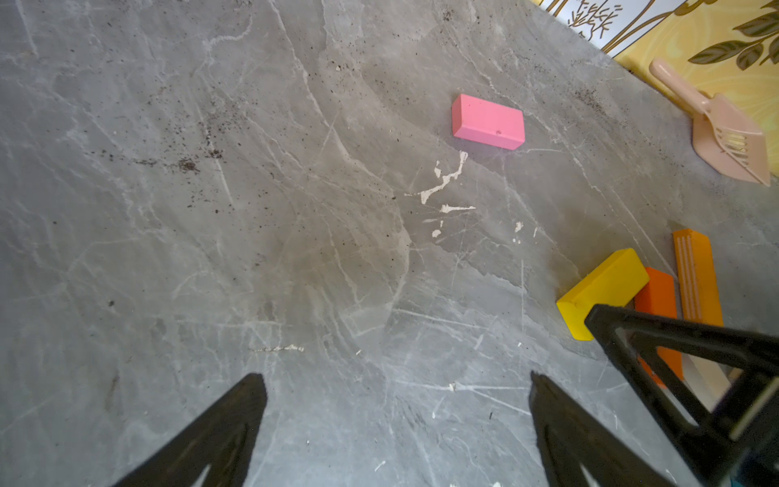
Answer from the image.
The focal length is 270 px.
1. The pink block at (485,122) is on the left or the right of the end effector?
Right
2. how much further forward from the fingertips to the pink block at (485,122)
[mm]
Roughly 169 mm
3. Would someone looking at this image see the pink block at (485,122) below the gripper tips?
No
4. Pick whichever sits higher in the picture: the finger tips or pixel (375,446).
The finger tips
